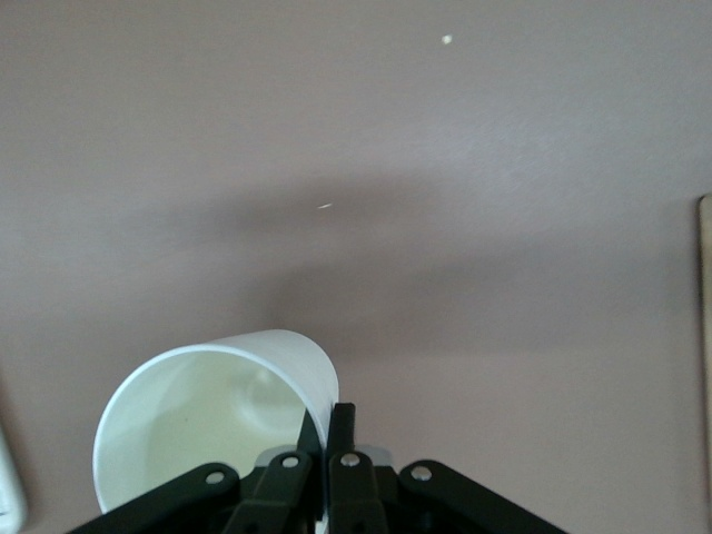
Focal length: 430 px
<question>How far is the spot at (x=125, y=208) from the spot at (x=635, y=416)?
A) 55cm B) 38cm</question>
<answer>B)</answer>
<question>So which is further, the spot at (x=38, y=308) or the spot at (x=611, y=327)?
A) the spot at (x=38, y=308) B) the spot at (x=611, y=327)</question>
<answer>A)</answer>
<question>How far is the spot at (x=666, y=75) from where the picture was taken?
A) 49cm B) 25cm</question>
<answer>B)</answer>
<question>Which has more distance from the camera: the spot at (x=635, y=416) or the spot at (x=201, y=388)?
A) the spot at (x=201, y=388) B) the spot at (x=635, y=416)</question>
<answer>B)</answer>
